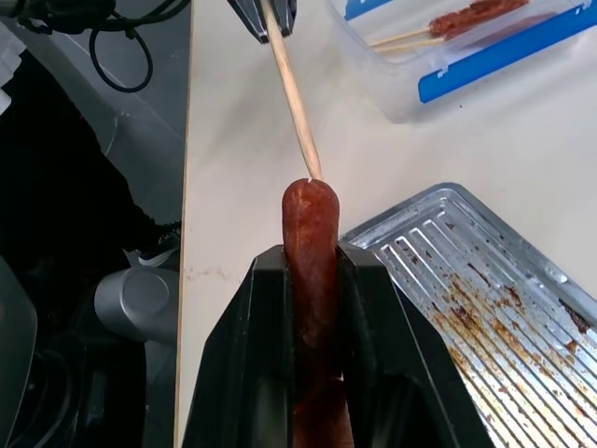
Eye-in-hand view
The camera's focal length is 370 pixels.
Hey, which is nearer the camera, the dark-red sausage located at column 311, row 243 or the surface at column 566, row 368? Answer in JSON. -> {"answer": "dark-red sausage located at column 311, row 243"}
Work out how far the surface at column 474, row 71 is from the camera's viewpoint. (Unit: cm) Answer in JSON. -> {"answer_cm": 29.0}
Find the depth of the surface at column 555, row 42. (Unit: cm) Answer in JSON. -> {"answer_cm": 29.9}
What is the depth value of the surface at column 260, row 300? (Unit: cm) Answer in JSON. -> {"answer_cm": 6.8}
